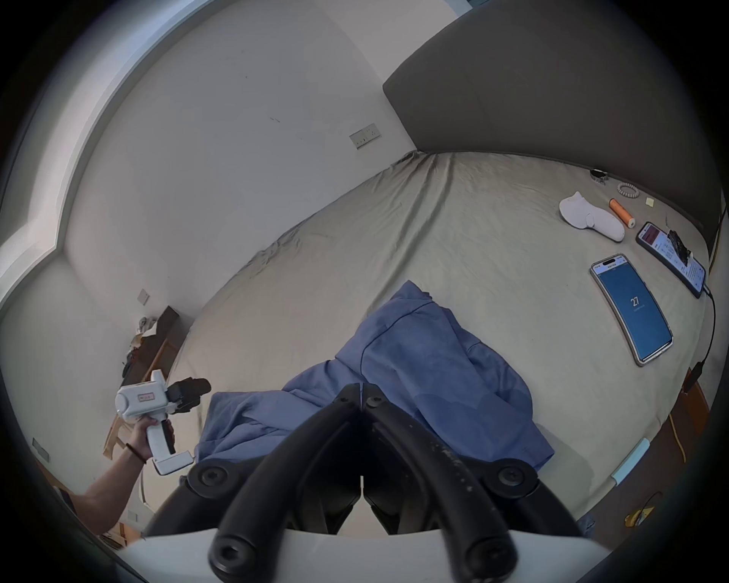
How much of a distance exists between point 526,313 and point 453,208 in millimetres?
343

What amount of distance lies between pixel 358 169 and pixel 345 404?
137.8cm

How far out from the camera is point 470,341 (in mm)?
218

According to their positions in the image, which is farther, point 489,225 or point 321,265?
point 321,265

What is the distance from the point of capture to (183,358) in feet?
2.824

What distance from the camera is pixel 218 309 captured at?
1.040 m

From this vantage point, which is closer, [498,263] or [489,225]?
[498,263]

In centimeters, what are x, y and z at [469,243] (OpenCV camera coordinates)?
(19.4, -8.9, 36.1)

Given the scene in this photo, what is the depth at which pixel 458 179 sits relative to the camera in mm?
575

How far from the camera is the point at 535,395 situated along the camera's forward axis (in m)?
0.156

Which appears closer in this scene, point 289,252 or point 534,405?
point 534,405

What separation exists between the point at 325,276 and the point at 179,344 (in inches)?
77.63

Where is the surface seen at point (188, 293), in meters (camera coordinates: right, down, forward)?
(-1.412, 0.009, 1.359)

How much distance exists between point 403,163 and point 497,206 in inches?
36.26

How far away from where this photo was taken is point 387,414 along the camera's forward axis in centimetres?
7.5

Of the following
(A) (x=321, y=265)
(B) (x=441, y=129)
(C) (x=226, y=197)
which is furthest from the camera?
(C) (x=226, y=197)

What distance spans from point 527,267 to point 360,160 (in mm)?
1222

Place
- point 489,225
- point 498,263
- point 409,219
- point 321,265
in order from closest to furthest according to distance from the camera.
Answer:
point 498,263
point 489,225
point 409,219
point 321,265

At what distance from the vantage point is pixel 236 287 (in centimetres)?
110.2

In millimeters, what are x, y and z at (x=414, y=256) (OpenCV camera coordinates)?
(100, -72, 424)

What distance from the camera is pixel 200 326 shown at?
1.062 metres

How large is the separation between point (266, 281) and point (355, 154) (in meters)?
0.918

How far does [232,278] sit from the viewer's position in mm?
1391
